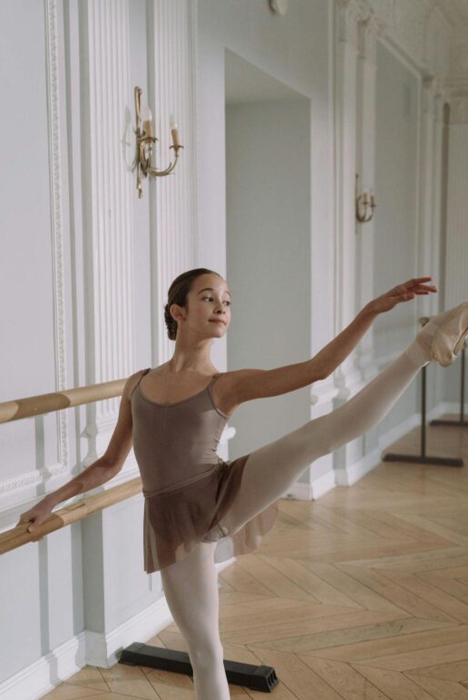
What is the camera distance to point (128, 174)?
3.31 metres

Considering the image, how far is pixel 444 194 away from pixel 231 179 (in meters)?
4.26

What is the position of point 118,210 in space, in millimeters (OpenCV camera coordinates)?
(-432, -522, 3236)

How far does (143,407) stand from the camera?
2.18 m

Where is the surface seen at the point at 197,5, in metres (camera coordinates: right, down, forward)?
(-0.16, -1.52, 3.85)

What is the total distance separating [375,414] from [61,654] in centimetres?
171

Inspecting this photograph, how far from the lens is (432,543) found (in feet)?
15.2

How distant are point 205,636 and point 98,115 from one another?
73.5 inches

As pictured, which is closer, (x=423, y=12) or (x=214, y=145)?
(x=214, y=145)

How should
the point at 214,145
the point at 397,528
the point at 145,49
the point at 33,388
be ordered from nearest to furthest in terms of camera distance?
the point at 33,388
the point at 145,49
the point at 214,145
the point at 397,528

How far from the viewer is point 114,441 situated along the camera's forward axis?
2.38 meters

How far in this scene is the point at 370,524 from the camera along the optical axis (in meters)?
4.99

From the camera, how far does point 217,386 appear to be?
2.13m

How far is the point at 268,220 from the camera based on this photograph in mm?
5521

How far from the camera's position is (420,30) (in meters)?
7.90

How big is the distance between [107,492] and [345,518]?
246cm

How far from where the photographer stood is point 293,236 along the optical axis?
17.9 ft

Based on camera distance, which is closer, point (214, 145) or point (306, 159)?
point (214, 145)

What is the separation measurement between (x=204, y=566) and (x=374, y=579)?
6.91 feet

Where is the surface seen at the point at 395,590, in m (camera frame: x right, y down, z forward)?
(0.74, 1.10, 3.90)

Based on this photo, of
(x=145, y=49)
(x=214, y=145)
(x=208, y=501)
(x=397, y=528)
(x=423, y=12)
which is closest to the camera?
(x=208, y=501)

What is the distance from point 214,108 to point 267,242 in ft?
5.10

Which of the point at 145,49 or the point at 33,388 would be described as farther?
the point at 145,49
